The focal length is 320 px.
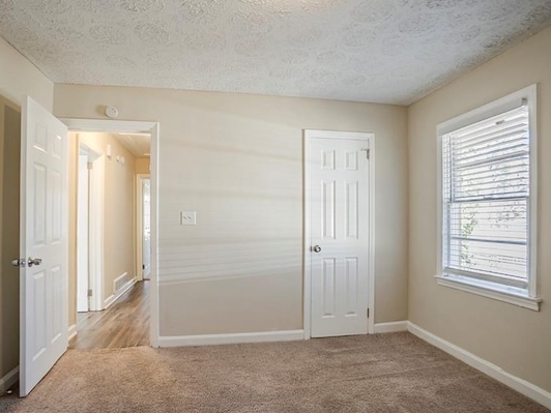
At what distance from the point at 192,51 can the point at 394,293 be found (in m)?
3.00

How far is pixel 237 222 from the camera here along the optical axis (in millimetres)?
3125

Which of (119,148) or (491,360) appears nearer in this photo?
(491,360)

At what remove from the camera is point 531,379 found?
2.25 metres

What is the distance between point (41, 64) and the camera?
2482 mm

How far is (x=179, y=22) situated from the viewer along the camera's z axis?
1.97 m

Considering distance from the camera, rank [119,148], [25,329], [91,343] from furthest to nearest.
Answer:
[119,148], [91,343], [25,329]

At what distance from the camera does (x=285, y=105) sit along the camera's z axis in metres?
3.24

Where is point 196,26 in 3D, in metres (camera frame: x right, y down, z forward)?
(-0.50, -1.13, 2.02)

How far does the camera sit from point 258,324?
10.3 ft

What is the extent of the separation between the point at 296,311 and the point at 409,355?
1.05m

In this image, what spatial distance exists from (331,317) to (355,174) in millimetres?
1481

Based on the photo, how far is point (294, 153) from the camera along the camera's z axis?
128 inches

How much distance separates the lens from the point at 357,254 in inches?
134

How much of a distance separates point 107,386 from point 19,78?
7.64 feet

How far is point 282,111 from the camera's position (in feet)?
10.6

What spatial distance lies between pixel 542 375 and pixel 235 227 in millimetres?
2480

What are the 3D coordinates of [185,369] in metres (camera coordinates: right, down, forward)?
(-0.72, 1.29, 2.54)

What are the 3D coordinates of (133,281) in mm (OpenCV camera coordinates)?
(-2595, 1358, 5770)

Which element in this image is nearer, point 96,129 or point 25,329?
point 25,329

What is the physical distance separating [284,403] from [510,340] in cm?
168

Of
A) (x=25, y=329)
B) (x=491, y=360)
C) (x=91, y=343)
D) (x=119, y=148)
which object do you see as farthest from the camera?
(x=119, y=148)

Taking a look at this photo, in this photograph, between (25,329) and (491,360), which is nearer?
(25,329)
